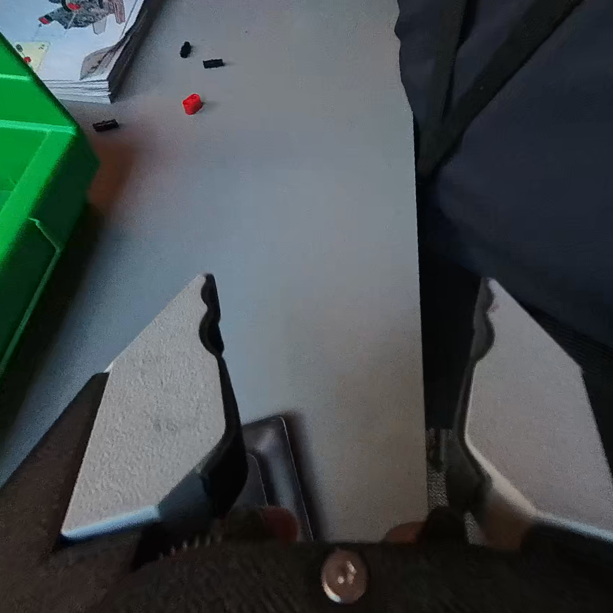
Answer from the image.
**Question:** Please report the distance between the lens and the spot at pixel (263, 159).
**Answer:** around 28.3 centimeters

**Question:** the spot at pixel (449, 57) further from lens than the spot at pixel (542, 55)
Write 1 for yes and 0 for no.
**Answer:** 1

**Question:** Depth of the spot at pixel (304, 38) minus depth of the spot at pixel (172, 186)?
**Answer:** around 7.6 centimeters

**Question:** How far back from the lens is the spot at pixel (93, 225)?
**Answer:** around 26.0 centimeters

